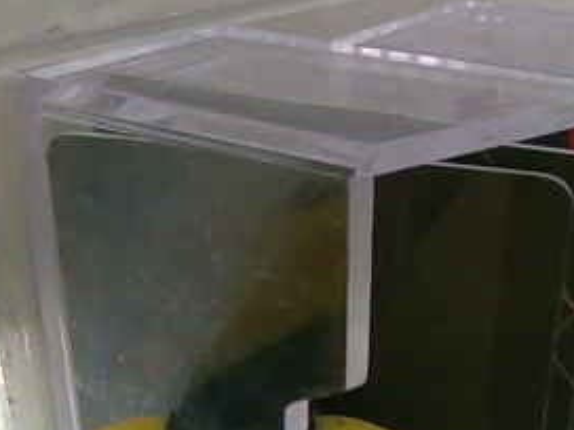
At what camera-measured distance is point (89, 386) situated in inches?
4.09

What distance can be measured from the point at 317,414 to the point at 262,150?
3.0 cm

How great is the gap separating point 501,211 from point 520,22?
2.35 inches

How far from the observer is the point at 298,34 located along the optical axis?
11.3 centimetres

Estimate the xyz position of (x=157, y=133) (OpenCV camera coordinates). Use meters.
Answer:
(-0.013, -0.008, 0.085)

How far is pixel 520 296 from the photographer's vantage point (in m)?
0.082

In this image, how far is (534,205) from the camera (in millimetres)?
78

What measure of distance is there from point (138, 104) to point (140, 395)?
0.035 m

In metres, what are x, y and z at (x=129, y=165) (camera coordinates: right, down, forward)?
(-0.017, -0.005, 0.088)

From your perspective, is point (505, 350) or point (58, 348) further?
point (58, 348)

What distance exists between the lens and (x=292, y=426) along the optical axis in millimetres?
87

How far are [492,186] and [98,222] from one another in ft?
0.142

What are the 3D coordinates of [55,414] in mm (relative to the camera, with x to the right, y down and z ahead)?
(-31, 26, 110)

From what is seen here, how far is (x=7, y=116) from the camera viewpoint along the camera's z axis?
3.73 inches

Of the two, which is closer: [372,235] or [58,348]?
[372,235]

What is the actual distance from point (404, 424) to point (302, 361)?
15 millimetres

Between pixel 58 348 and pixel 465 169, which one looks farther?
pixel 58 348

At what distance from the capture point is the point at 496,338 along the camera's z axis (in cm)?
8.4

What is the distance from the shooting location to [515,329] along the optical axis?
83 mm

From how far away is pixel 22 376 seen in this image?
0.109m
